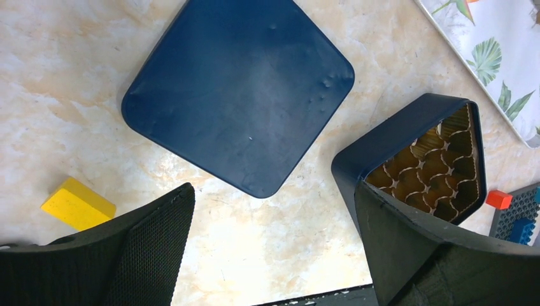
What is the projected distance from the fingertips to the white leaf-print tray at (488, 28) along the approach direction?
That'd be 28 cm.
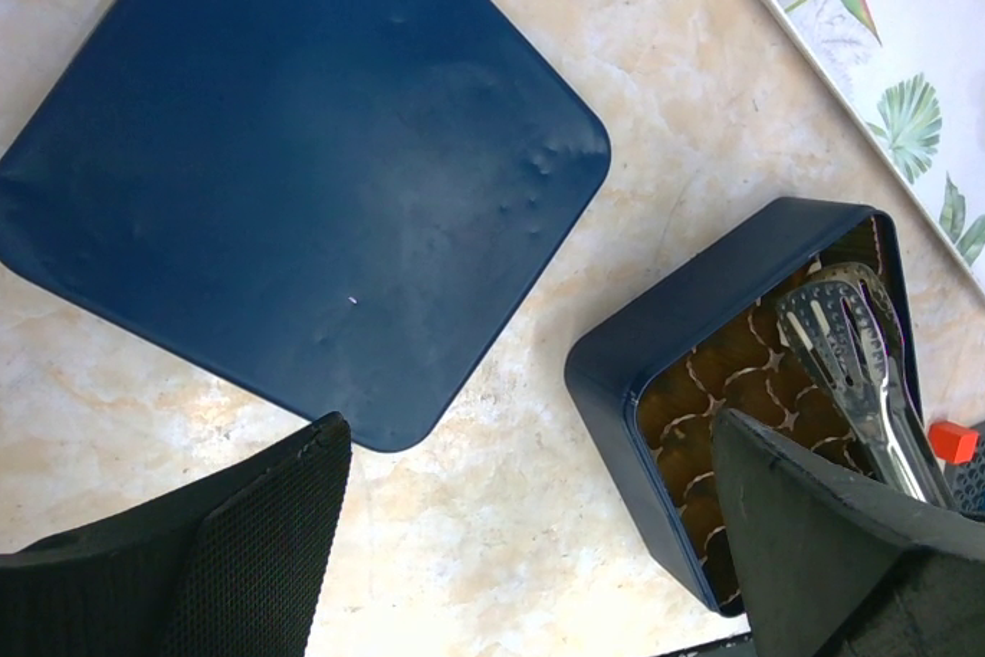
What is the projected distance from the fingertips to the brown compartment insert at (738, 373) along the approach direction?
That'd be 12 cm.
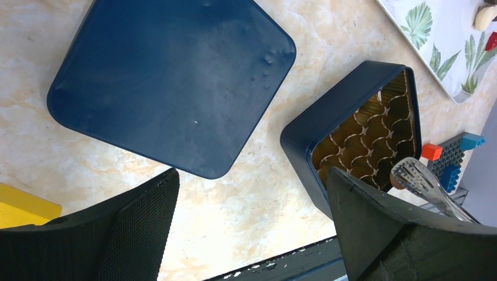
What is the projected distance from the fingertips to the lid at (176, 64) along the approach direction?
That'd be 12 cm.
